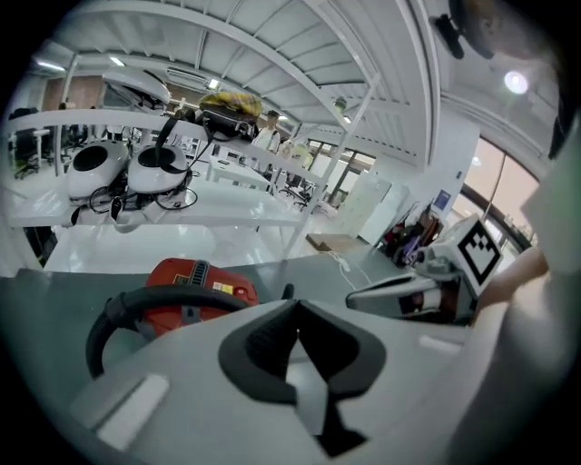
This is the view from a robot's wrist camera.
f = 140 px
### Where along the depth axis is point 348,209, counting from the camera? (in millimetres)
3804 mm.

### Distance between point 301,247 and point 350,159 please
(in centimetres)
401.5 cm.

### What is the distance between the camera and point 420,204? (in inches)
101.3 in.

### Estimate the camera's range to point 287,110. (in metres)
0.950 m.

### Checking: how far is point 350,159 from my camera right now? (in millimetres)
4269 mm.

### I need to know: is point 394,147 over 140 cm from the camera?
Yes.

